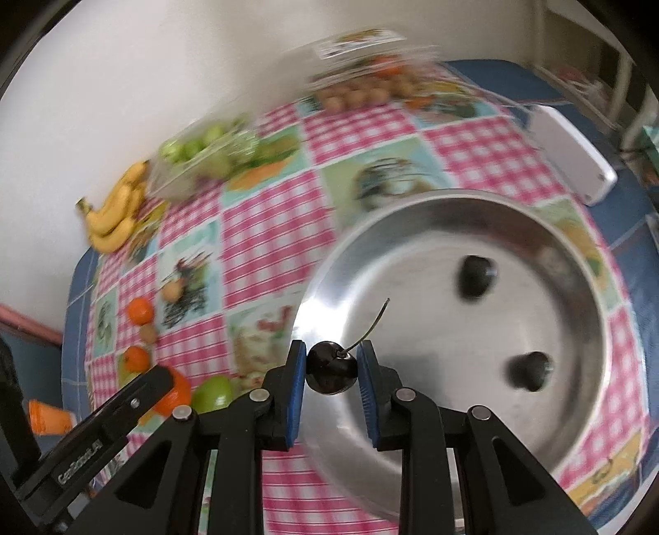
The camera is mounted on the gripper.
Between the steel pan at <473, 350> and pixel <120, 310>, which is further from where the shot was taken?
Pixel <120, 310>
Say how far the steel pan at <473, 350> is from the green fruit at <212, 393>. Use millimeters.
202 millimeters
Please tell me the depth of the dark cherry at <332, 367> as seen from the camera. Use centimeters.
11.8 centimeters
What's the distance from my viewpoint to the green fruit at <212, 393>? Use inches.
6.9 inches
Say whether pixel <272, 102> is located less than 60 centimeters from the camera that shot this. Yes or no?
Yes
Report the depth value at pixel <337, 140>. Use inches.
10.1 inches
